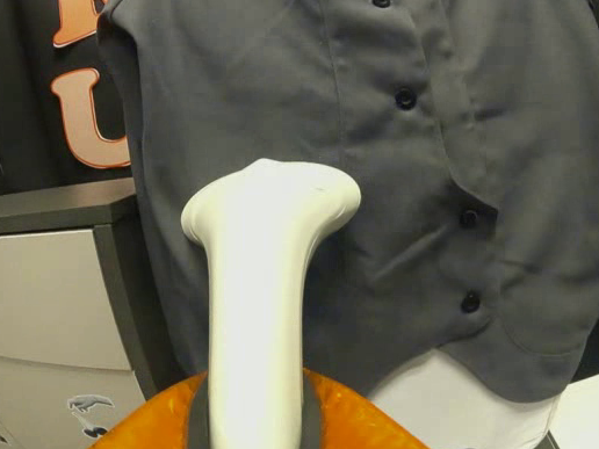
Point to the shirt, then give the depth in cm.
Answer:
[362,111], 27.2 cm

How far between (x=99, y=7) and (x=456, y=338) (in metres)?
1.160

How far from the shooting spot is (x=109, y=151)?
912 mm

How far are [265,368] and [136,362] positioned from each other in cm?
28.2

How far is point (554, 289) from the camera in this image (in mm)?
285

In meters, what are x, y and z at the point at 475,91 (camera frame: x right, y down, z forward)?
(0.144, -0.120, 0.264)

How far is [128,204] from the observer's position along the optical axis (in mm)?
302

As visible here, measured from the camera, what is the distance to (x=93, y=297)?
0.966 ft

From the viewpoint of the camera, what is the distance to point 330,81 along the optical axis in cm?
27.0

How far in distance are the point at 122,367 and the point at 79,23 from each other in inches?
40.76

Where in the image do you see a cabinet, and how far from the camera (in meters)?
(14, 308), 0.295 meters

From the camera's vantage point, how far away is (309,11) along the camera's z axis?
25.8 cm

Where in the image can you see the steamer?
[264, 297]

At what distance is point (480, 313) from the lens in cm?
29.5

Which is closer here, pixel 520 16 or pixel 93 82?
pixel 520 16

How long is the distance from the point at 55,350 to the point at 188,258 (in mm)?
206

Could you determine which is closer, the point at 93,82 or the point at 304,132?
the point at 304,132

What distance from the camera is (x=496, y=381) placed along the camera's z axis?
300mm

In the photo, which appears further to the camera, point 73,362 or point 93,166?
point 93,166

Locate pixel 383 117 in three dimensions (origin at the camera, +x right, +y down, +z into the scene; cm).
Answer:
(6.5, -9.1, 27.1)
